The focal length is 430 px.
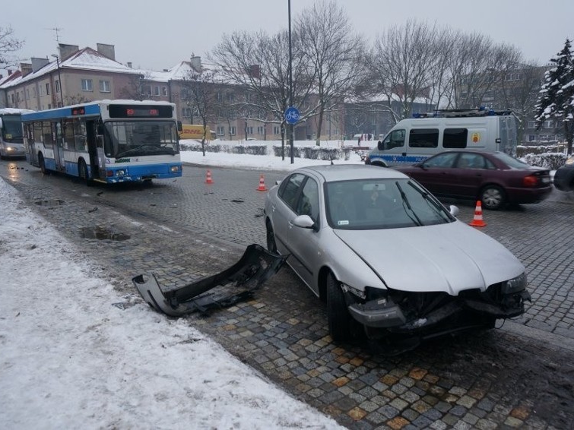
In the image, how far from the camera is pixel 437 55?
3381cm

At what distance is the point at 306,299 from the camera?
5.33 m

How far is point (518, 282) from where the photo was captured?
12.6 feet

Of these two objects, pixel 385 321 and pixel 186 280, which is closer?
pixel 385 321

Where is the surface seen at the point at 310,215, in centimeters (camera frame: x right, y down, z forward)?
(28, 0, 509)

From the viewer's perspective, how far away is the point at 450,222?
4893mm

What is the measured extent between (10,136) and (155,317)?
30.9 metres

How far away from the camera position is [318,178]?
214 inches

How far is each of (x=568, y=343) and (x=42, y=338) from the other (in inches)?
202

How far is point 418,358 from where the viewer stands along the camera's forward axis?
12.8 ft

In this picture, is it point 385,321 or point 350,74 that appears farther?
point 350,74

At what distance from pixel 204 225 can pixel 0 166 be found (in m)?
21.6

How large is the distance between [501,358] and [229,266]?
4.13 meters

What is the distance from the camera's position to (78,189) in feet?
51.9

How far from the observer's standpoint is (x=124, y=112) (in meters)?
14.0

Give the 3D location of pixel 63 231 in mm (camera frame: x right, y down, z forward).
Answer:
(-4661, 341, 9113)

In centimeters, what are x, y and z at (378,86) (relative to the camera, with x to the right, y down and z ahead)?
(760, -1063, 3514)

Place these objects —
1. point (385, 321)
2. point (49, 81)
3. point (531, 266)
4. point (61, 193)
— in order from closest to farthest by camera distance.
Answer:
point (385, 321)
point (531, 266)
point (61, 193)
point (49, 81)

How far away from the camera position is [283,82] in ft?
113

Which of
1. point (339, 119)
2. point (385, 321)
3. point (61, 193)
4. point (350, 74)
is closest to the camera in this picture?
point (385, 321)

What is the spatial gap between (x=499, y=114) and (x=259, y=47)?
978 inches

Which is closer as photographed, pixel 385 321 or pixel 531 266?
pixel 385 321

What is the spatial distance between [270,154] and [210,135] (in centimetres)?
1989
